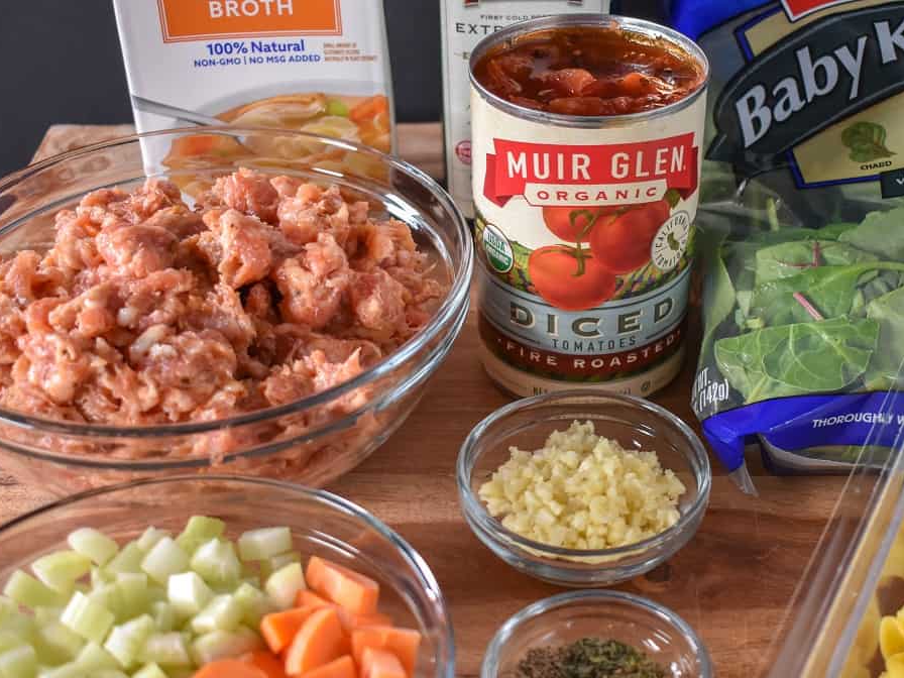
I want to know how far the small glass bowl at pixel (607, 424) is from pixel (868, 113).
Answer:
16 cm.
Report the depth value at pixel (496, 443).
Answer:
59 cm.
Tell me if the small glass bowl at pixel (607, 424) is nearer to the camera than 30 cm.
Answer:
No.
